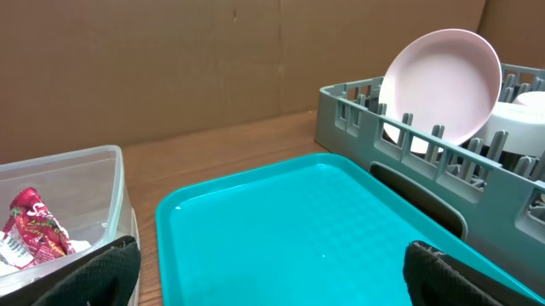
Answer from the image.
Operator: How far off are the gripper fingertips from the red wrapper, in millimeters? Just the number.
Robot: 262
